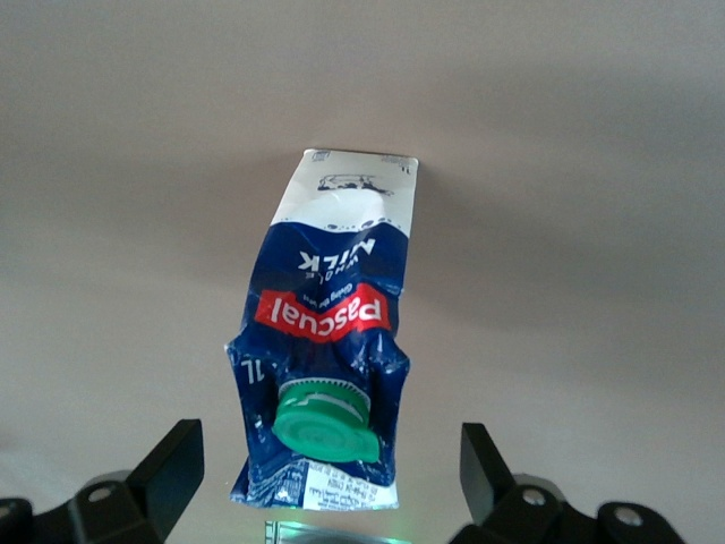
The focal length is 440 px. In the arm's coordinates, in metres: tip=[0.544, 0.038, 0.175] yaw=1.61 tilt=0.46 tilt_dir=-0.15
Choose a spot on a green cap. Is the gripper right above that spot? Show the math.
Green cap: pixel (323, 414)
Going straight down, the gripper lands at: (336, 433)
Offset right in the image: about -0.001 m
Offset up in the image: about 0.033 m
Image right, in the arm's axes = (cos(yaw), sin(yaw)) = (cos(1.61), sin(1.61)) = (-0.039, 0.999)
Image up, in the arm's axes = (-sin(yaw), cos(yaw)) = (-0.999, -0.039)
Move = offset right * image right + offset up * image up = -0.001 * (-0.039, 0.999) + 0.033 * (-0.999, -0.039) = (-0.033, -0.002) m
Target = tip + move = (0.544, 0.038) + (-0.033, -0.002) = (0.511, 0.036) m
Length of the move = sqrt((-0.033)^2 + (-0.002)^2) = 0.033 m
Lined up (within 0.02 m)? 0.033 >= 0.02, so no
